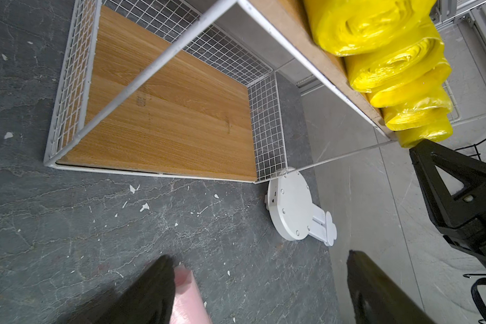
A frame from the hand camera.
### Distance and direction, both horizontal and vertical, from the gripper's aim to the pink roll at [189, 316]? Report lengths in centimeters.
left 7.4 cm, then down 16.6 cm

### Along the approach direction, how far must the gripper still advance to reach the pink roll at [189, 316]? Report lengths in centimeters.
6.9 cm

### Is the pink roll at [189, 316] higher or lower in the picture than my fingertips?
lower

